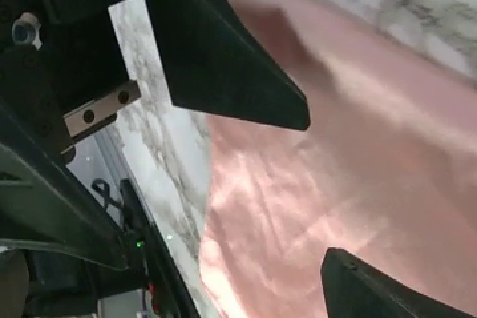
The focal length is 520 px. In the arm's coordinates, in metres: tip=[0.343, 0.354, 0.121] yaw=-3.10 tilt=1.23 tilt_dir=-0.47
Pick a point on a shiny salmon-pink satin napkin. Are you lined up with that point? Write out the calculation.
Shiny salmon-pink satin napkin: pixel (416, 174)
Where the gripper would land if it went straight down: (432, 204)
Error right in the picture: about -0.010 m
Error up in the picture: about 0.007 m
Picture right, in the arm's axes = (cos(yaw), sin(yaw)) = (cos(-3.10), sin(-3.10)) = (-0.999, -0.042)
Picture up, in the arm's axes = (-sin(yaw), cos(yaw)) = (0.042, -0.999)
Move = error right * picture right + error up * picture up = -0.010 * (-0.999, -0.042) + 0.007 * (0.042, -0.999) = (0.010, -0.007) m
Target = tip + move = (0.343, 0.354) + (0.010, -0.007) = (0.353, 0.347) m
Length of the move = sqrt(0.010^2 + (-0.007)^2) = 0.012 m
Lined up (within 0.02 m)? 0.012 < 0.02, so yes
